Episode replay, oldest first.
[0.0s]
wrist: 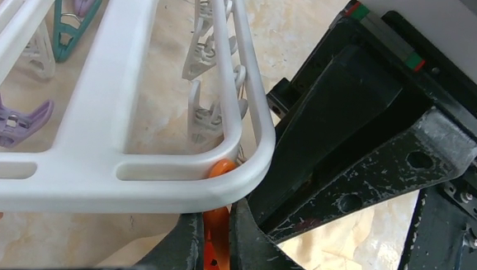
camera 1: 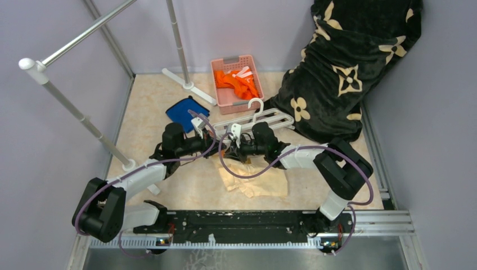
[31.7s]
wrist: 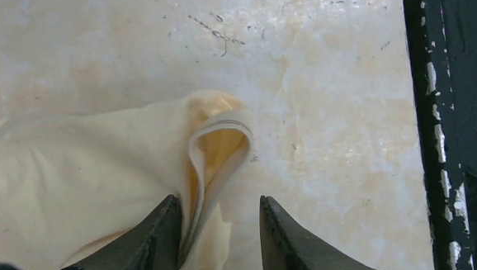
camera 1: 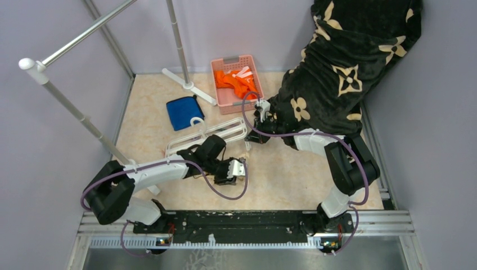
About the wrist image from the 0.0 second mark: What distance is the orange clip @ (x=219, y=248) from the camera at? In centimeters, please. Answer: 12.7 cm
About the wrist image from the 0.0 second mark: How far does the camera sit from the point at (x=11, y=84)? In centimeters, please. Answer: 25.3 cm
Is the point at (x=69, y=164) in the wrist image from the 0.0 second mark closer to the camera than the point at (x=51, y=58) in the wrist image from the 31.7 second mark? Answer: Yes
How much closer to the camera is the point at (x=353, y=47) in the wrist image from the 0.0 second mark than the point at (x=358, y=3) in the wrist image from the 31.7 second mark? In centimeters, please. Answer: 7.1 cm
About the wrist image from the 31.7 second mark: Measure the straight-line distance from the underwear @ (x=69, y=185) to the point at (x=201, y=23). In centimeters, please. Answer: 11.0 cm
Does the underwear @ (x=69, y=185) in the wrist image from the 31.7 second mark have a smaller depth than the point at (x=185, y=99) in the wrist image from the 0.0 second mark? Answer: Yes
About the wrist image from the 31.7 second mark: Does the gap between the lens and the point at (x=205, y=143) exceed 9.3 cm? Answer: Yes
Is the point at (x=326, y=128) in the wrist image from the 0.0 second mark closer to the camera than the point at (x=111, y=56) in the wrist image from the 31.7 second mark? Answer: Yes
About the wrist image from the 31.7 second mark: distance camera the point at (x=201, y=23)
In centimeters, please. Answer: 18.7 cm
